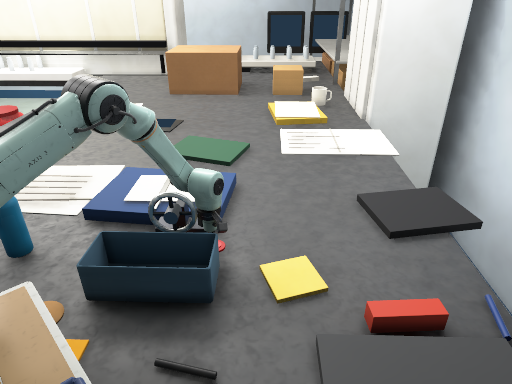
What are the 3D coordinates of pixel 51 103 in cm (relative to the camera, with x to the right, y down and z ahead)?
(-37.0, -16.0, 67.4)

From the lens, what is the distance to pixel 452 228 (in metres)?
1.181

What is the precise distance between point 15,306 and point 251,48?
5.461m

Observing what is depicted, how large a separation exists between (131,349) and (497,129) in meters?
2.011

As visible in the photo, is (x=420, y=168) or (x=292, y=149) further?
(x=420, y=168)

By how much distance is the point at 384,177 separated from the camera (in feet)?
5.058

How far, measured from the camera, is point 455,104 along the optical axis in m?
2.374

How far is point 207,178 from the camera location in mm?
987

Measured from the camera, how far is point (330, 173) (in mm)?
1577

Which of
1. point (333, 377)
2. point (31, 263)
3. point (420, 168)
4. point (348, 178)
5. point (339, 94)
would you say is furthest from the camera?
point (339, 94)

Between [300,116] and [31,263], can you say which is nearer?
[31,263]

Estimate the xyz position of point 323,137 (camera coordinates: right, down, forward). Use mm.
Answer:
(353, -285, 1946)

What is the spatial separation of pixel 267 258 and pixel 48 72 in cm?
310.1

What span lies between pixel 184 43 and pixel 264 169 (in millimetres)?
2444

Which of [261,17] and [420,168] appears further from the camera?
[261,17]

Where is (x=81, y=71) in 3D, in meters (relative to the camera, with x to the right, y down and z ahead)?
(-1.590, -1.098, 3.393)

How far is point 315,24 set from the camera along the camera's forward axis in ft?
14.222

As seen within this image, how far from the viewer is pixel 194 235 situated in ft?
3.268

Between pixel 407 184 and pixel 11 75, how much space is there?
3401 millimetres

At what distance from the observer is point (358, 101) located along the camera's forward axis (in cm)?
232.5

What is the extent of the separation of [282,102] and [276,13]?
7.789 ft

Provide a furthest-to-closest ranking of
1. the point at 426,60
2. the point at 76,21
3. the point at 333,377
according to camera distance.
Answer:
the point at 76,21, the point at 426,60, the point at 333,377

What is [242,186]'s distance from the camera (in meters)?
1.474
